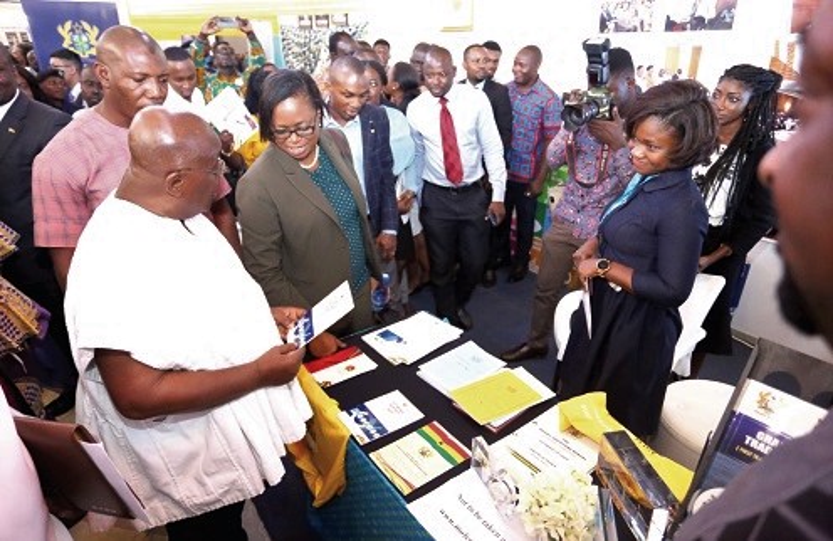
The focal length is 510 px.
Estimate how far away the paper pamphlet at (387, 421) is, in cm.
142.7
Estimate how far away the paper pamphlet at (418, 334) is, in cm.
177.6
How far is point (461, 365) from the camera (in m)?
1.595
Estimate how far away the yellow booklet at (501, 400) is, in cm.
145.1
